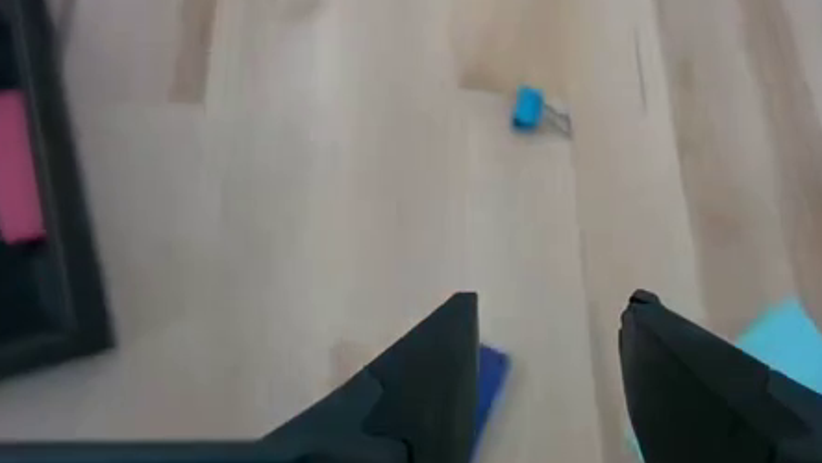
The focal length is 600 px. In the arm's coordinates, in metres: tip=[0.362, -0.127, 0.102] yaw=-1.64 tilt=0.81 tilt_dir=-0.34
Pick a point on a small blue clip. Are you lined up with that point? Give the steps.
Small blue clip: pixel (530, 108)
Where the gripper would land if it went straight down: (445, 391)
Gap right in the image ≈ 0.027 m
Gap up in the image ≈ 0.106 m
Image right, in the arm's axes = (cos(yaw), sin(yaw)) = (cos(-1.64), sin(-1.64)) = (-0.069, -0.998)
Image up, in the arm's axes = (-sin(yaw), cos(yaw)) = (0.998, -0.069)
Move = gap right * image right + gap up * image up = 0.027 * (-0.069, -0.998) + 0.106 * (0.998, -0.069) = (0.104, -0.034) m
Goal = tip + move = (0.362, -0.127) + (0.104, -0.034) = (0.466, -0.161) m
Length of the move = sqrt(0.104^2 + (-0.034)^2) = 0.109 m
Lined up (within 0.02 m)? 0.109 >= 0.02, so no
